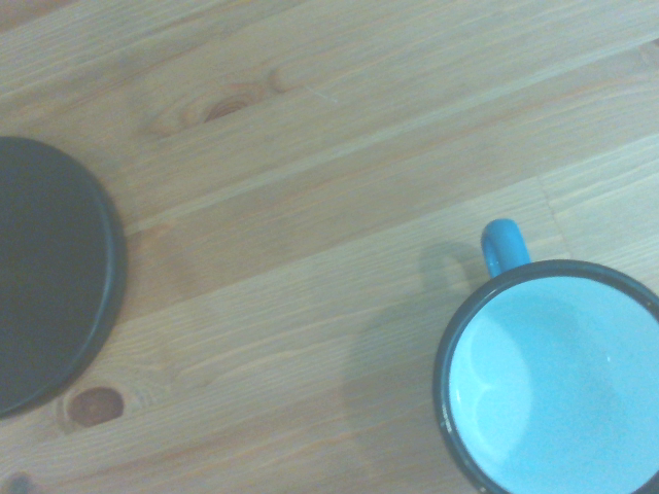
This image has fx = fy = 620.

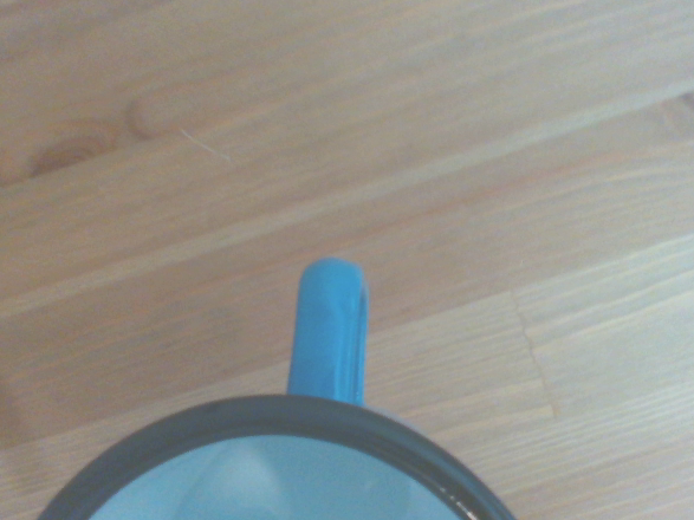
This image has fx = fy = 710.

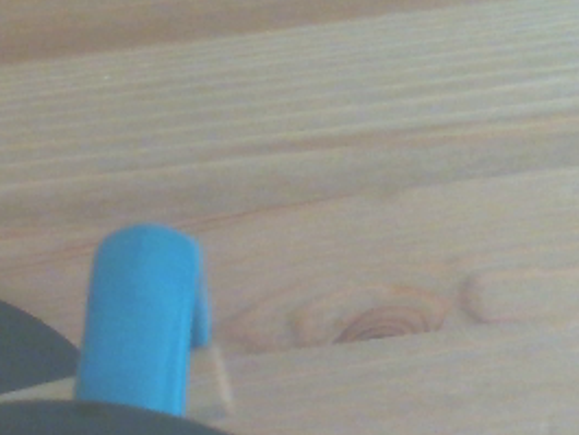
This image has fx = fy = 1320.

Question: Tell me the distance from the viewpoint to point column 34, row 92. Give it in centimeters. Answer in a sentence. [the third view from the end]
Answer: Its depth is about 37.3 cm.

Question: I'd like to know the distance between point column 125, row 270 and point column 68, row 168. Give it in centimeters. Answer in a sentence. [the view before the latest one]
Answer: It's about 4.5 cm.

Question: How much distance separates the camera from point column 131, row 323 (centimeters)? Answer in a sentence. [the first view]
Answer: The depth is 33.7 cm.

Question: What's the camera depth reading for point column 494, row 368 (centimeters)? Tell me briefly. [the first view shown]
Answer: Looks like 29.2 cm.

